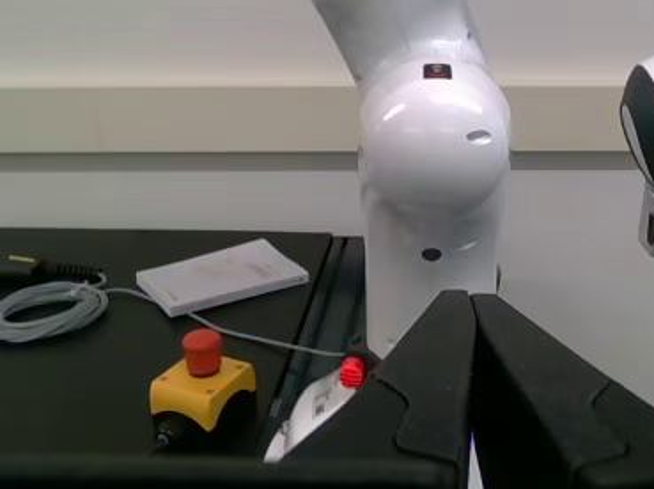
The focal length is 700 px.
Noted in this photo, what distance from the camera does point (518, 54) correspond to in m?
0.702

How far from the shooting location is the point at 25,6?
29.19 inches

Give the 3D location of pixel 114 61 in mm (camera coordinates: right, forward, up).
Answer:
(-221, 743, 192)

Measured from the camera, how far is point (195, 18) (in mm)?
714

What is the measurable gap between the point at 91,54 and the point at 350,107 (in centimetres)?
27.8

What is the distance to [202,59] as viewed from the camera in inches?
28.56

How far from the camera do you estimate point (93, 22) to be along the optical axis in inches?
28.91

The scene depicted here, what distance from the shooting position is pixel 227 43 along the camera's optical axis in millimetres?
716

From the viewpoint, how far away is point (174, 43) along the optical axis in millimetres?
726

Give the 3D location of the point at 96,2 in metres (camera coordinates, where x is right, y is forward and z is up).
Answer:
(-0.236, 0.727, 0.250)

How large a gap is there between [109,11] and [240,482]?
76.8 cm

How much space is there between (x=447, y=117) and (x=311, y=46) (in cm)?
47.4

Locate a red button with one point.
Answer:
(202, 349)

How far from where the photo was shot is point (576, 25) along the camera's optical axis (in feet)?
2.240
